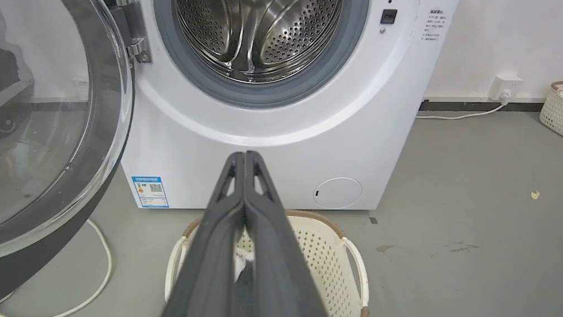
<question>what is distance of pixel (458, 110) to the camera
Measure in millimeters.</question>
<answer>Approximately 1192 millimeters.</answer>
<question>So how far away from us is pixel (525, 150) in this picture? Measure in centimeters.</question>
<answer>Approximately 101.0 centimeters.</answer>
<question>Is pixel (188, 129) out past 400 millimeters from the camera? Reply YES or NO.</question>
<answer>YES.</answer>
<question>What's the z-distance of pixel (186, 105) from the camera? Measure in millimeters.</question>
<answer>Approximately 512 millimeters.</answer>
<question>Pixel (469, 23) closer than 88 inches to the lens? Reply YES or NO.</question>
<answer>YES.</answer>
